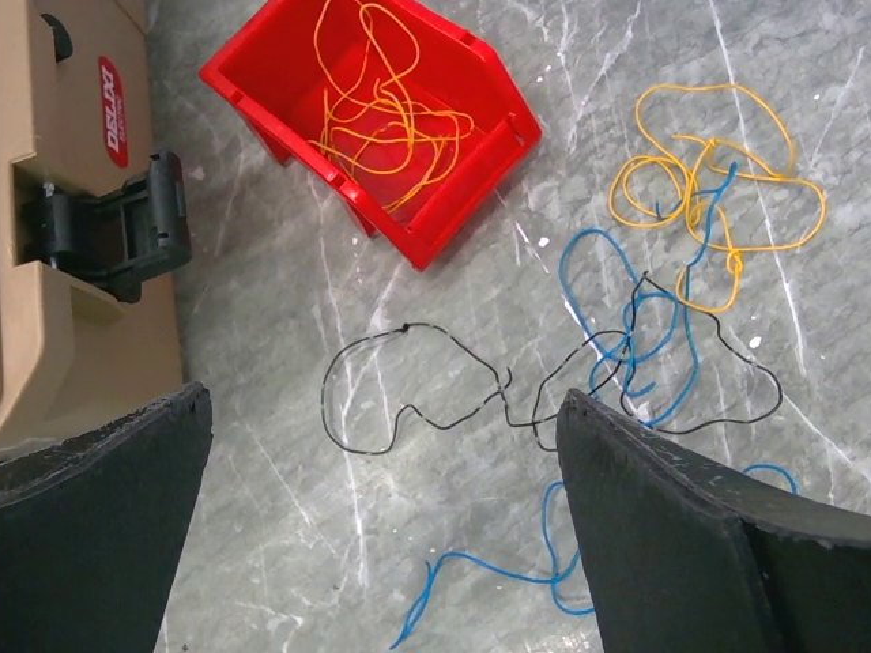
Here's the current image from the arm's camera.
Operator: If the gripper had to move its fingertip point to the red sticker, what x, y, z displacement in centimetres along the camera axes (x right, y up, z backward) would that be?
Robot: (-18.3, 14.7, -22.7)
